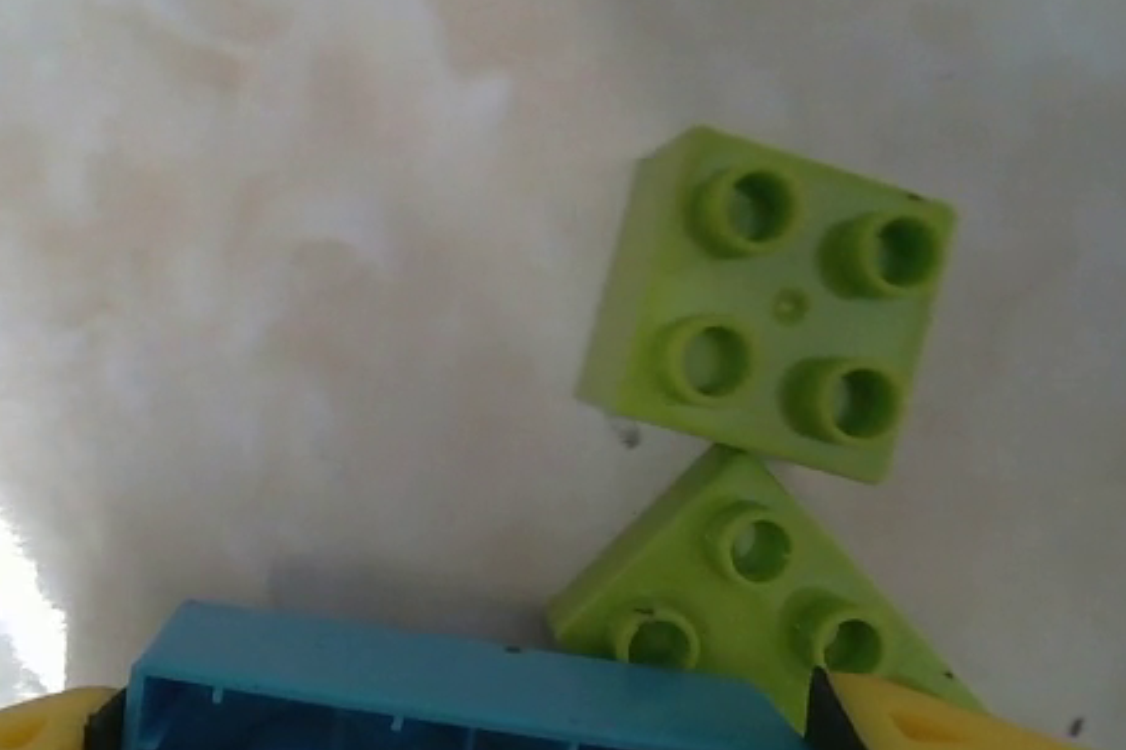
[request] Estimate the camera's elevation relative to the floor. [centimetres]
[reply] 11.8
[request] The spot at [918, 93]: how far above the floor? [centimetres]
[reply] 0.0
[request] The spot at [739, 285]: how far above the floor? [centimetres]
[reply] 1.6
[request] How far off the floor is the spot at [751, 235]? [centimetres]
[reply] 1.7
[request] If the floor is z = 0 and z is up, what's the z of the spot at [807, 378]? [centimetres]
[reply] 1.7
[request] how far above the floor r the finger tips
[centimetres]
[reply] 2.7
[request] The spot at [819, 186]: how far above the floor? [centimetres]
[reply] 1.6
